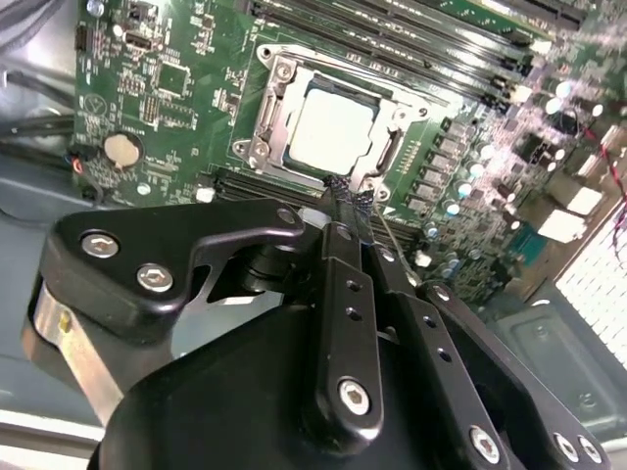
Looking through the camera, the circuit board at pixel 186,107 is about 22 cm away.
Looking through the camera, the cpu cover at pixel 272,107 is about 22 cm away.
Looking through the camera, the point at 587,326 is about 21 cm away.
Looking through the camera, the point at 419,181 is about 24 cm away.
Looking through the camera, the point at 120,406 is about 6 cm away.
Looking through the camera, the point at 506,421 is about 9 cm away.
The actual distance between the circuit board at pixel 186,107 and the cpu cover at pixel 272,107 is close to 5 cm.
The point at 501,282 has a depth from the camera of 27 cm.
